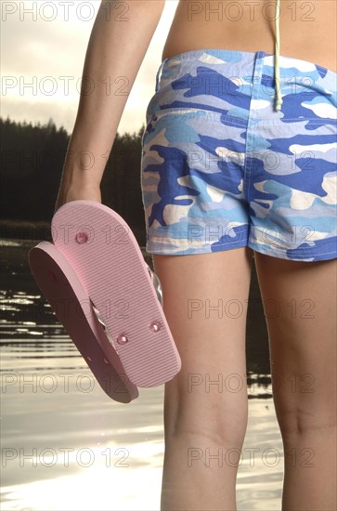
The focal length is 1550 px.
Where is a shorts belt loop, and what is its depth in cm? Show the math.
Position in the image: (160, 73)
Edge pixels: (156, 91), (164, 58)
Span in the image = √((164 − 156)² + (91 − 58)²) = 34 px
True span ≈ 4.4 cm
Distance from the camera = focal length × true span / span in the image = 1550 × 4.4 / 34 = 200.6 cm
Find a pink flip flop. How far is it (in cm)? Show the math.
Position in the image: (107, 299)
Edge pixels: (64, 204), (148, 385)
Span in the image = √((148 − 64)² + (385 − 204)²) = 200 px
True span ≈ 24.7 cm
Distance from the camera = focal length × true span / span in the image = 1550 × 24.7 / 200 = 191.4 cm
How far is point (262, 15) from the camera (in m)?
1.964
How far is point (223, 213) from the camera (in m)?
1.950
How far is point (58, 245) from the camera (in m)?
1.939
